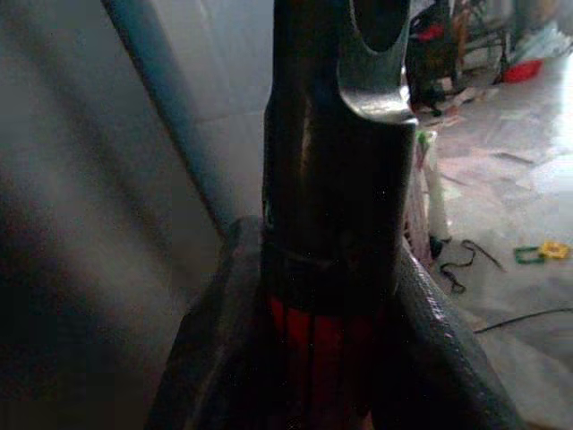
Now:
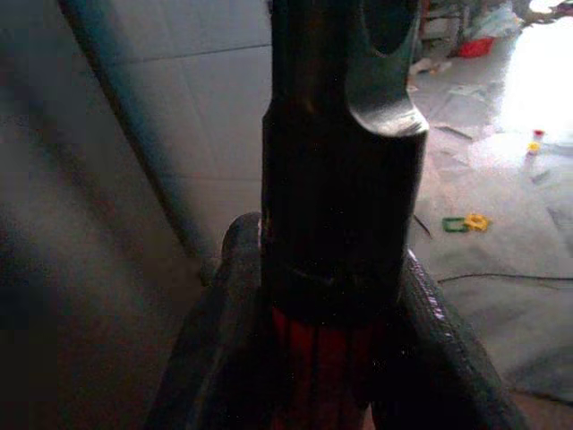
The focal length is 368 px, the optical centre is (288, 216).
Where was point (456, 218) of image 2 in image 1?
[528, 247]
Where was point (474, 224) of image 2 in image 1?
[550, 253]
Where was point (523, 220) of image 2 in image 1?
out of view
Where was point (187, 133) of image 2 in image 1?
[249, 181]
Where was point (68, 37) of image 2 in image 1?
[145, 106]
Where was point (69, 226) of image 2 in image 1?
[147, 277]
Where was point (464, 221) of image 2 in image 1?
[539, 251]
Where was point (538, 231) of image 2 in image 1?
out of view
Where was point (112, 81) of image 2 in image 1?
[179, 140]
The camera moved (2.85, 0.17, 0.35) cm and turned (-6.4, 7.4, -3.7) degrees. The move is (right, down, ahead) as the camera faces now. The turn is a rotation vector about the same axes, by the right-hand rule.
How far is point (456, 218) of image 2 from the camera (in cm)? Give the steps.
In image 1: (528, 247)
Lens distortion: small
With the camera's turn undone = (528, 247) rotated by (6.4, -7.4, 3.7) degrees = (463, 218)
Disparity in x = 463 - 456 = 7 px, too small to triangulate
Estimated depth ≈ 124.9 cm
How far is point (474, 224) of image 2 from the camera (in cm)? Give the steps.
In image 1: (550, 253)
Lens distortion: small
With the camera's turn undone = (550, 253) rotated by (6.4, -7.4, 3.7) degrees = (481, 224)
Disparity in x = 481 - 474 = 7 px, too small to triangulate
Estimated depth ≈ 120.6 cm
